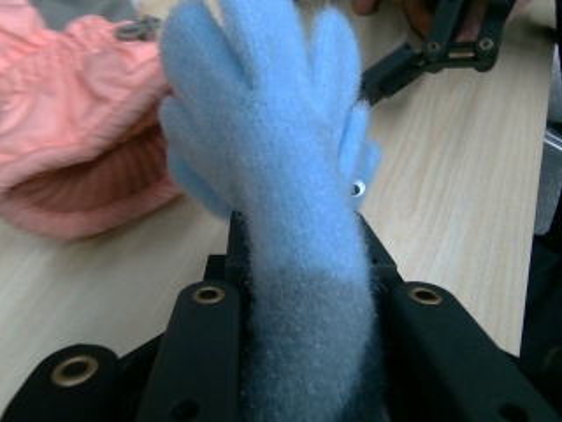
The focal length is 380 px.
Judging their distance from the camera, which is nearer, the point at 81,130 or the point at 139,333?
the point at 81,130

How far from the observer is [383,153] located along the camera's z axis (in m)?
0.213

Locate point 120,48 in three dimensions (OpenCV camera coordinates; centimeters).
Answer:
(-6.1, -6.2, 14.1)

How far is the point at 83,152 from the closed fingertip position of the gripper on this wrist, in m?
0.073

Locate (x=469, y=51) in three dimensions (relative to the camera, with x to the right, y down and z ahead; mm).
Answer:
(87, -73, 179)

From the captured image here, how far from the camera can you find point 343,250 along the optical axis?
0.259ft

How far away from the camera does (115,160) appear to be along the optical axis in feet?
0.457

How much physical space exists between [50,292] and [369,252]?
124mm

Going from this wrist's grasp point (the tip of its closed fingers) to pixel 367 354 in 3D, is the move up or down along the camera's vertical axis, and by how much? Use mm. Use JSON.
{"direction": "down", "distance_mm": 19}

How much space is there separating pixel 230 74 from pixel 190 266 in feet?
0.310

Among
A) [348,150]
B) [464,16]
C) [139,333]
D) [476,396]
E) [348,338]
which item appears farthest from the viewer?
[464,16]

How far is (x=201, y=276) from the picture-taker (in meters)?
0.160

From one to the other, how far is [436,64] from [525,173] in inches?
3.81

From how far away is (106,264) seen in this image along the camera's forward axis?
0.152 m

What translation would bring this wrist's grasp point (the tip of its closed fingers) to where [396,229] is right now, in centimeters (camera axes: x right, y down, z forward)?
(5.4, 0.2, 8.0)

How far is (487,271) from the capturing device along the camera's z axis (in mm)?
198

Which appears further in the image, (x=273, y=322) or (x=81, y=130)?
(x=81, y=130)

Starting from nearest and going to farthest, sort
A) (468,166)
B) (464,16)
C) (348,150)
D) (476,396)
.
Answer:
(476,396) → (348,150) → (464,16) → (468,166)

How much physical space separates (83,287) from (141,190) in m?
0.044

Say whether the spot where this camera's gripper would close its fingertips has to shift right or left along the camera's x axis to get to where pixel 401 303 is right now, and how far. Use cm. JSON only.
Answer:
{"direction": "right", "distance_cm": 2.0}

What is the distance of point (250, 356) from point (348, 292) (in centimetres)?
2.3

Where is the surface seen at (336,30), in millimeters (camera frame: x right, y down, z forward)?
(16, -53, 112)

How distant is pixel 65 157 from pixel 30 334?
2.74 inches

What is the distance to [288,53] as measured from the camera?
0.090 metres

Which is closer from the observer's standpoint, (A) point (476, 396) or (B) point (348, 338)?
(A) point (476, 396)

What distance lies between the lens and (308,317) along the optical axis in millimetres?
72

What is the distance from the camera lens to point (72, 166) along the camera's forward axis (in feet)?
0.422
